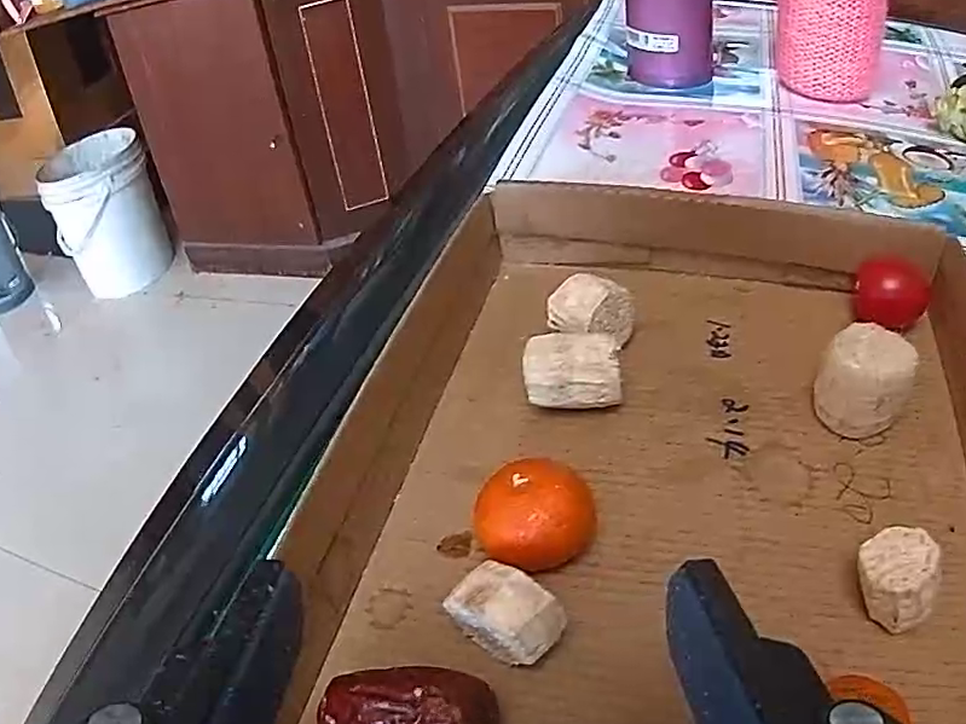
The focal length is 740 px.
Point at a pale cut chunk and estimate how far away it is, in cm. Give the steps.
Location: (505, 613)
Opposite edges: (464, 578), (552, 650)
Size in the image = √((552 - 464)² + (650 - 578)²) = 114 px
Physical size ≈ 2.9 cm
Depth = focal length × physical size / size in the image = 740 × 2.9 / 114 = 18.8 cm
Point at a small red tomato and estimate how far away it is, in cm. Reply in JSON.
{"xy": [892, 293], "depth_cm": 26.2}
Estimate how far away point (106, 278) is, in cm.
174.1
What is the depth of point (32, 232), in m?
2.002
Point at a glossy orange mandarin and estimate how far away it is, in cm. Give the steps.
Location: (536, 514)
Opposite edges: (472, 517), (597, 517)
Size in the image = 597 - 472 = 125 px
Physical size ≈ 3.5 cm
Depth = focal length × physical size / size in the image = 740 × 3.5 / 125 = 20.7 cm
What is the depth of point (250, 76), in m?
1.382
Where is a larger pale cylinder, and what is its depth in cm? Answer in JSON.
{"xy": [862, 381], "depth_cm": 21.9}
